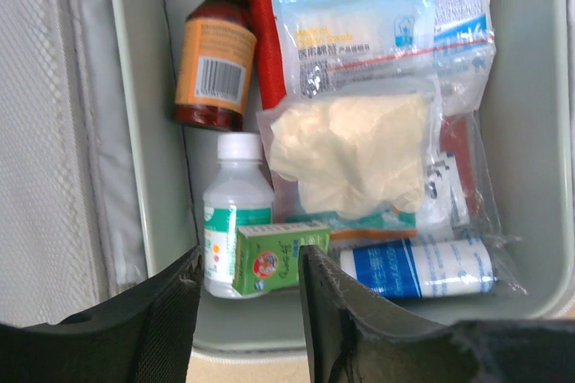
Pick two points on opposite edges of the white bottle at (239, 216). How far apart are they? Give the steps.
Actual size ≈ 4.0 cm
Edge pixels: (204, 216), (271, 216)
Size in pixels = 271 - 204 = 67 px
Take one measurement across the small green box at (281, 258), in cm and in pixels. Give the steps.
Actual size ≈ 3.6 cm
Edge pixels: (279, 224), (283, 287)
Size in pixels = √((283 - 279)² + (287 - 224)²) = 63 px
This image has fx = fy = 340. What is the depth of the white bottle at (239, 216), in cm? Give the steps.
Depth = focal length × actual size / size in pixels = 340 × 4.0 / 67 = 20.3 cm
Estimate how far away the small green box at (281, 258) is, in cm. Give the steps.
Depth = focal length × actual size / size in pixels = 340 × 3.6 / 63 = 19.4 cm
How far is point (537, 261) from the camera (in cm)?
18.5
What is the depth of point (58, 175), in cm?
16.4
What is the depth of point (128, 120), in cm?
17.2
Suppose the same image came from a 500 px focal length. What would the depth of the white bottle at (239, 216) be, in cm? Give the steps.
Depth = focal length × actual size / size in pixels = 500 × 4.0 / 67 = 29.9 cm
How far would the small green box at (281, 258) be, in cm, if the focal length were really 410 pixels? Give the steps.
Depth = focal length × actual size / size in pixels = 410 × 3.6 / 63 = 23.4 cm
